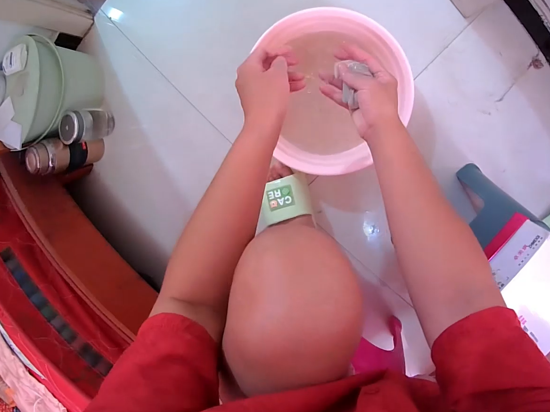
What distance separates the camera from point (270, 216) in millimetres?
601

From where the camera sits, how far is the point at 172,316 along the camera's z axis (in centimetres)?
24.6

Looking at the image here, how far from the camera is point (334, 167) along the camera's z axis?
1.803 ft

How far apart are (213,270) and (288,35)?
1.437 ft

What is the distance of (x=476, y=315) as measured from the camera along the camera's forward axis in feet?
0.612

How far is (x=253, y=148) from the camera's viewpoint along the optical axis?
29.7cm

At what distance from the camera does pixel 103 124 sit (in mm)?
667

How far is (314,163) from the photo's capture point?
1.813 ft

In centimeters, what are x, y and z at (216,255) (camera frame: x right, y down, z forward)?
(-6.0, 5.1, 29.2)

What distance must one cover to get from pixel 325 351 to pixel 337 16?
0.494 meters

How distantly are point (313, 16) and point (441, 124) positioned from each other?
38.7 cm

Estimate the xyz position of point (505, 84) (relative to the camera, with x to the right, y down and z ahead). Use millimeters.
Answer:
(580, -303, 514)

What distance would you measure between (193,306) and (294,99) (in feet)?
1.506

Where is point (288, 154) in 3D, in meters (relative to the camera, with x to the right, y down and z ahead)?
(0.026, -0.100, 0.561)

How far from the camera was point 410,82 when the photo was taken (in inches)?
18.33

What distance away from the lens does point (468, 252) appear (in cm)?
22.2

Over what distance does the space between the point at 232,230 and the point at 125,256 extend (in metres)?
0.720
